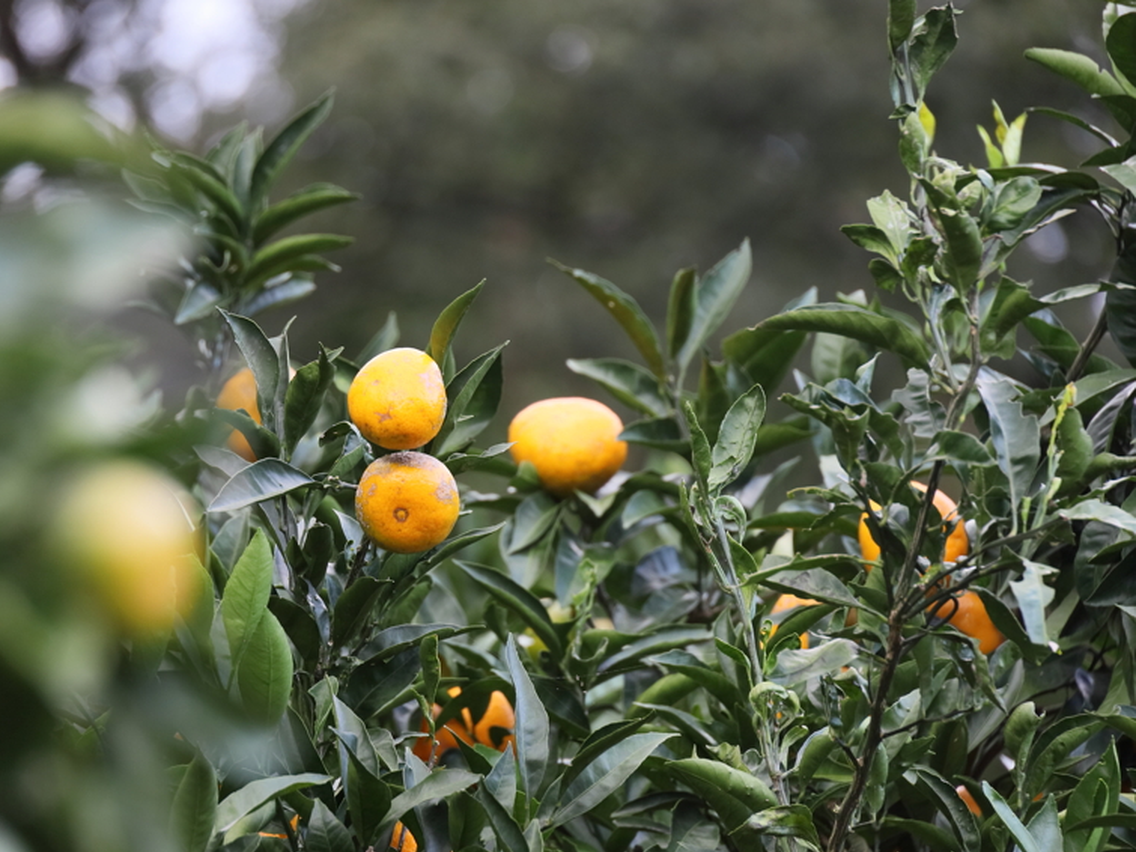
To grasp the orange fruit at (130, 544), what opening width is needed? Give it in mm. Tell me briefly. Best guess: 60 millimeters.
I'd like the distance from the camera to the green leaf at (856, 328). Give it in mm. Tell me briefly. Estimated at 1013 millimeters.
